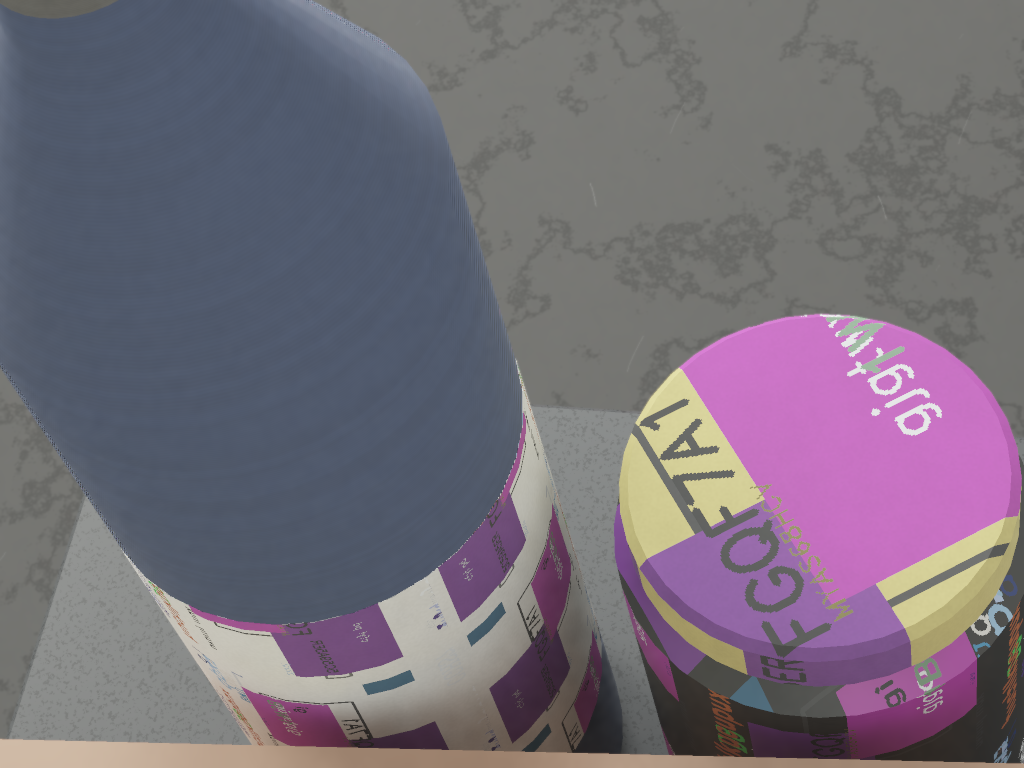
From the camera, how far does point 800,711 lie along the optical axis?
434 mm

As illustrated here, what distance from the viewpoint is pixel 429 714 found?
1.528 ft

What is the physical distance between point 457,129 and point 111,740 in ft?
3.199

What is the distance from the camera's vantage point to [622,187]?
1.479 meters

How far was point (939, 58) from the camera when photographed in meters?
1.492

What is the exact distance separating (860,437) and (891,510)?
0.018 m

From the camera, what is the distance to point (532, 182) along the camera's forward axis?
1.494 meters

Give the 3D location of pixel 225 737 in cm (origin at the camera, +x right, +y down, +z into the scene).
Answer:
(-7.6, 9.4, 59.0)

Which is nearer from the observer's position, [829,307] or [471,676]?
[471,676]

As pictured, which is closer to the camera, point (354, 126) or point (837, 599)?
point (354, 126)

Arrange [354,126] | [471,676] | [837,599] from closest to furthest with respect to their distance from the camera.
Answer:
[354,126]
[837,599]
[471,676]

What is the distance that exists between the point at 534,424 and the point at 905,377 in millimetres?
76

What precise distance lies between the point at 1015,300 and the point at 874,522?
981 millimetres

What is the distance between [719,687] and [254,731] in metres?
0.111

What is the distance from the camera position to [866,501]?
435mm

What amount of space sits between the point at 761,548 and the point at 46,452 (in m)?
1.069

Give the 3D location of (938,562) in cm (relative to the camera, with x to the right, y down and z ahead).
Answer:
(8.1, 3.4, 42.5)

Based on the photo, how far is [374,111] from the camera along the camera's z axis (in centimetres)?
36.5

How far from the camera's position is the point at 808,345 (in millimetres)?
456

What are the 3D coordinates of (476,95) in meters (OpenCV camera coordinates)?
(-0.025, -0.200, 1.543)

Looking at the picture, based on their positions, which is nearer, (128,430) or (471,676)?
(128,430)

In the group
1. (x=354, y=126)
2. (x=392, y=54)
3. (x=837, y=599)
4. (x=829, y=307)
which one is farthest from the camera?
(x=829, y=307)

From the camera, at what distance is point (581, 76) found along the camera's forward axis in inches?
60.49
